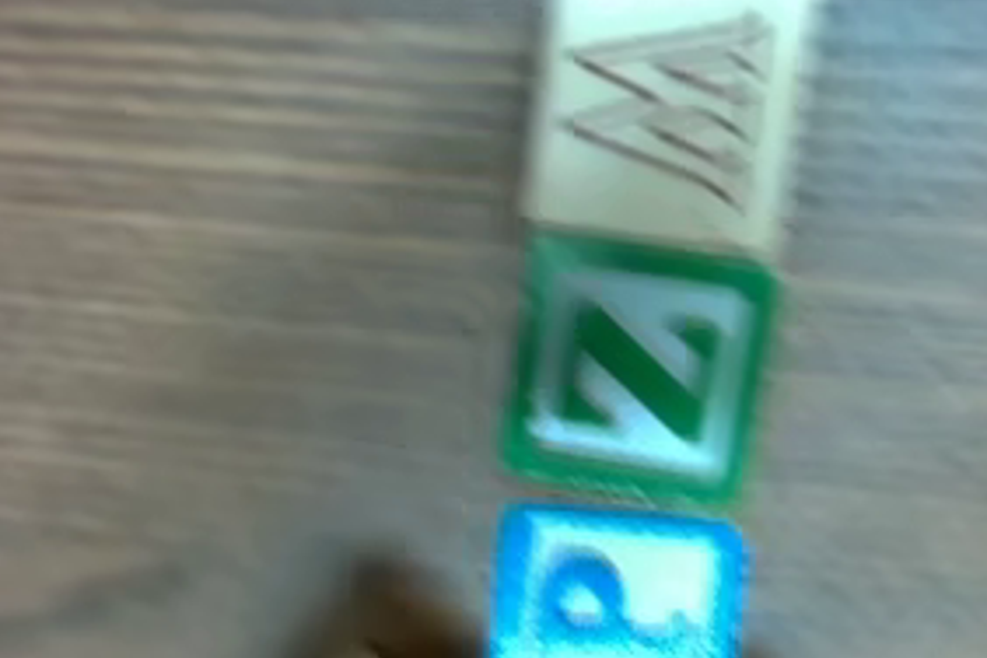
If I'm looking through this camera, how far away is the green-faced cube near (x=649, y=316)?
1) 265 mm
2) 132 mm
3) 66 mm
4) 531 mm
2) 132 mm
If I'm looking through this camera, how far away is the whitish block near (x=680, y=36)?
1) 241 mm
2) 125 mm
2) 125 mm
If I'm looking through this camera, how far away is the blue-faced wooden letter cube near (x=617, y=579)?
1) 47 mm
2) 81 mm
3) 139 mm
3) 139 mm
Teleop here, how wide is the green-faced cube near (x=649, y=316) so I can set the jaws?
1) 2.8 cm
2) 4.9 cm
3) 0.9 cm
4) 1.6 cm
1) 2.8 cm
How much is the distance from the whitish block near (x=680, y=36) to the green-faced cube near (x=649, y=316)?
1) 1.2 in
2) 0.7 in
1) 1.2 in
